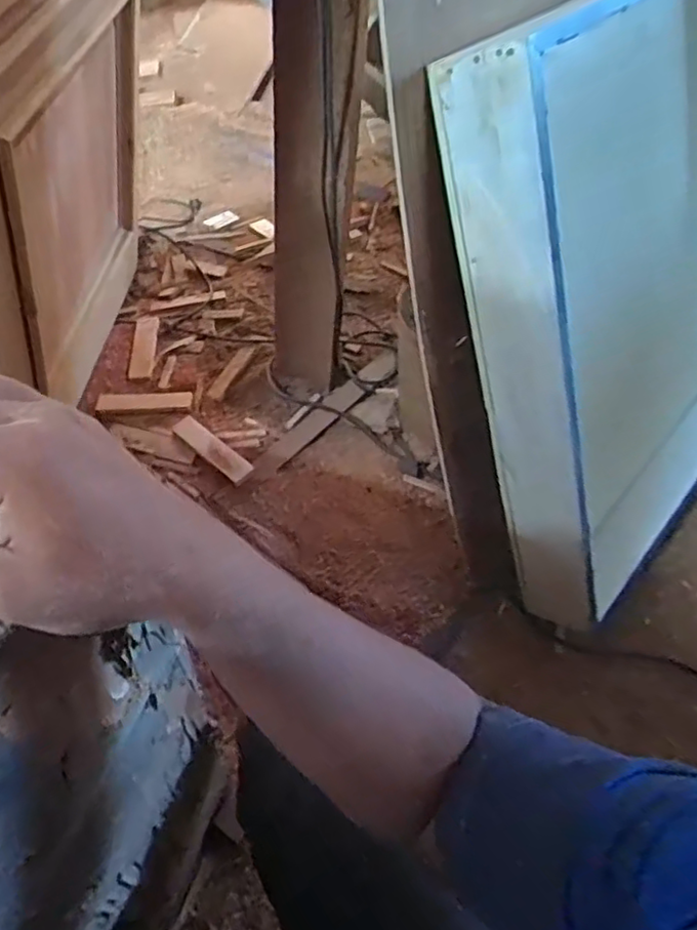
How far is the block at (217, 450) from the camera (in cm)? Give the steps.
Edges: (177, 422), (247, 477)
Real size ≈ 16.9 cm
Apparent size = sqrt((247 - 177)^2 + (477 - 422)^2) = 89 px
Focal length ≈ 640 px
Distance = focal length * real size / apparent size = 640 * 16.9 / 89 = 121.5 cm
